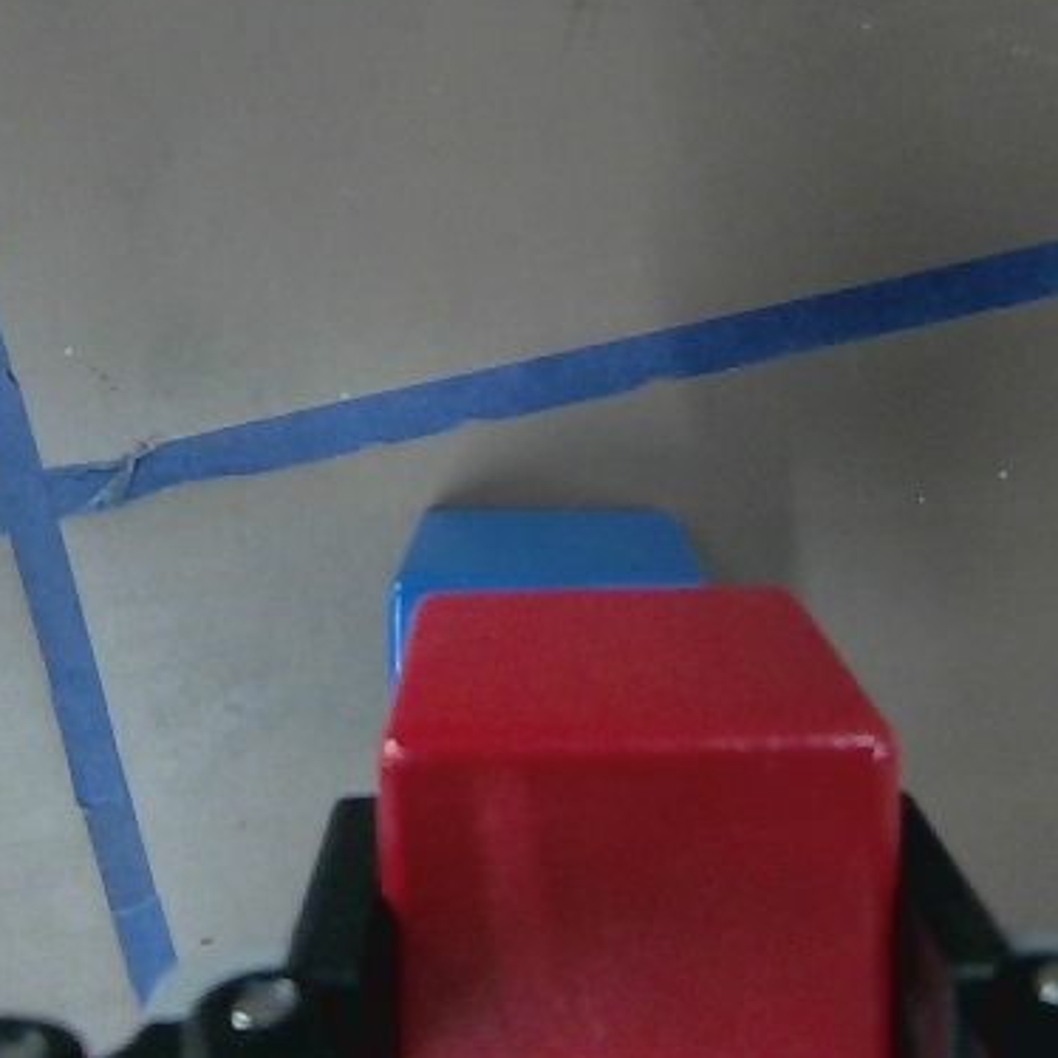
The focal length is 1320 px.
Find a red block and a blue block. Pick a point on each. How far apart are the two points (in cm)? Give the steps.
Red block: at (640, 807), depth ~ 13.2 cm
Blue block: at (465, 547), depth ~ 22.4 cm
Gap across the image ~ 2.6 cm
Depth gap = 22.4 - 13.2 = 9.2 cm
Straight-line distance = sqrt(gap across the image**2 + depth gap**2) = sqrt(2.6**2 + 9.2**2) = 9.6 cm
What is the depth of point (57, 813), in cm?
25.9
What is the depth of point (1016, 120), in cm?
23.8
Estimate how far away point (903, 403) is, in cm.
24.5
